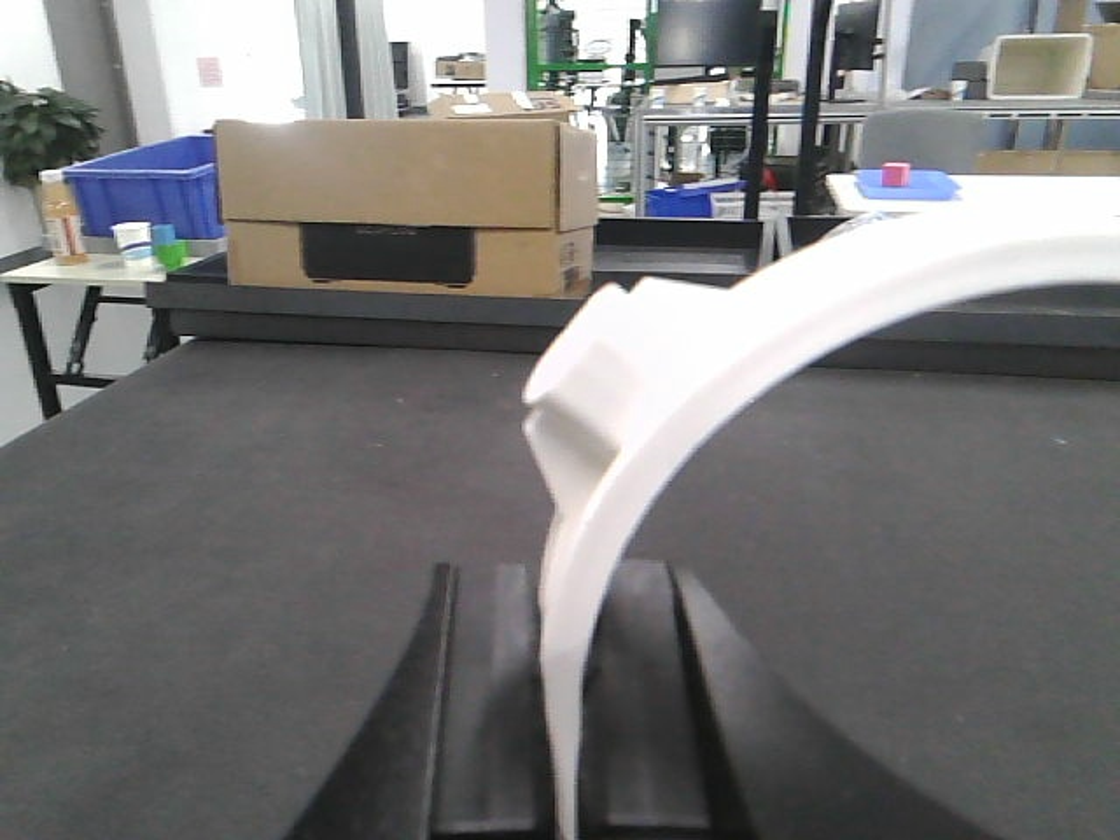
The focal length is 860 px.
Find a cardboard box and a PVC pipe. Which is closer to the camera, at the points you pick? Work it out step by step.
Cardboard box: at (405, 200), depth: about 108.2 cm
PVC pipe: at (788, 335), depth: about 8.4 cm
Depths: 8.4 < 108.2
Closer to the camera: PVC pipe
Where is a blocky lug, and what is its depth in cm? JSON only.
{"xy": [587, 375], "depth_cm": 9.3}
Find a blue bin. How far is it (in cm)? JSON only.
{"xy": [142, 184], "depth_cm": 172.3}
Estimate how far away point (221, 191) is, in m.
1.127
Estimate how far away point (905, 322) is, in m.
0.965
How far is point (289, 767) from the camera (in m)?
0.502
